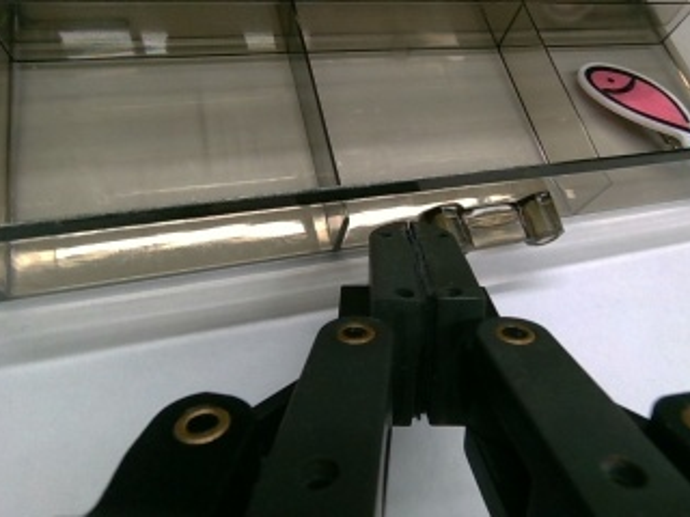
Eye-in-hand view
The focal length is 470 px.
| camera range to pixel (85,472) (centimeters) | 9.2 |
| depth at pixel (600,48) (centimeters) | 16.9 |
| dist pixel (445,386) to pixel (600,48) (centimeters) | 16.4 |
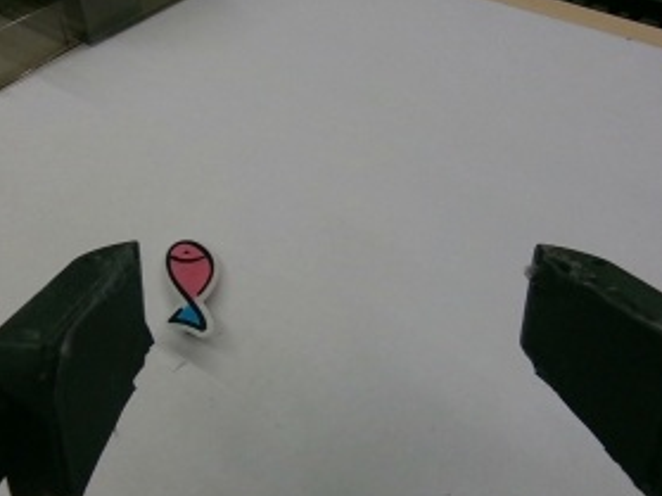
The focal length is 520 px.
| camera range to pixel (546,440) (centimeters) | 18.4 |
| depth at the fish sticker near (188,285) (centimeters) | 20.0 |
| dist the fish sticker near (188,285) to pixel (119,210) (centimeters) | 6.3 |
